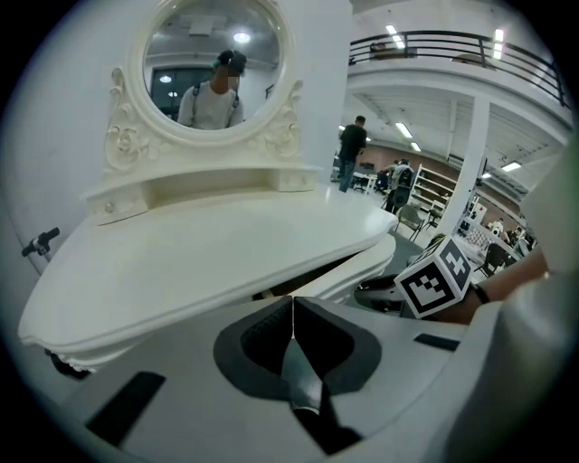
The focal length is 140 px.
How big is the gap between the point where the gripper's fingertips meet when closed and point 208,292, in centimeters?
10.2

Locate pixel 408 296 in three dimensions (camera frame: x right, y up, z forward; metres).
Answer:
(0.153, -0.088, 0.135)

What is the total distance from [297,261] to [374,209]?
1.284 ft

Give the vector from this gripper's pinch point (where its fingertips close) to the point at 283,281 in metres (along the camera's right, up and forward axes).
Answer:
(-0.018, -0.017, 0.063)

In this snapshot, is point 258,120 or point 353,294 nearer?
point 353,294

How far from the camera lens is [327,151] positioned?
2.183 feet

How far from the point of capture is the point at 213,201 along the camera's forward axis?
1.094ft

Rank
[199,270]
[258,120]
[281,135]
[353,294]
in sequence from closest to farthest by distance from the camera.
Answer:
[199,270] < [353,294] < [258,120] < [281,135]

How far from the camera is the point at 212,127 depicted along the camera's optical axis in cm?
33.4

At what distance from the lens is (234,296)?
13.7cm

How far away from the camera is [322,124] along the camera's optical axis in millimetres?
549

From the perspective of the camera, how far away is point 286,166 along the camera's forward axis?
1.304 ft

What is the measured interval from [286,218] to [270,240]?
0.284 feet

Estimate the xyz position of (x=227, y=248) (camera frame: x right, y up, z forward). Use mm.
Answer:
(-95, -29, 192)

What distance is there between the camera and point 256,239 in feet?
0.716

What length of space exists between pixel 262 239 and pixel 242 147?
35.2cm

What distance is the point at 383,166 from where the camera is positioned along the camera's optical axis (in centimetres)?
445.2

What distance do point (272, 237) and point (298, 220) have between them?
0.284 feet

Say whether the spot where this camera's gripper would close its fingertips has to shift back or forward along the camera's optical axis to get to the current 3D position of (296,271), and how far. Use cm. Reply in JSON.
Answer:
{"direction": "forward", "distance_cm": 6.9}

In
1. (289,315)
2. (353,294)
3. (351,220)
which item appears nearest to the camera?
(289,315)

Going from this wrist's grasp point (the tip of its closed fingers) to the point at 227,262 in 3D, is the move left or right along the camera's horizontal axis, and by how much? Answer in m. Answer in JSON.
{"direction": "left", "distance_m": 0.093}

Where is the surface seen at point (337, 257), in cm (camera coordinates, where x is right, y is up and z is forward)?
(7.7, -4.7, 21.7)

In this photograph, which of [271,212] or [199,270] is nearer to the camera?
[199,270]

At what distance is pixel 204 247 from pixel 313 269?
6.67 inches

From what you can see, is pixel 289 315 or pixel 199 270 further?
pixel 199 270

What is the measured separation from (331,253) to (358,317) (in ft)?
0.477

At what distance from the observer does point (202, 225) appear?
0.235 metres
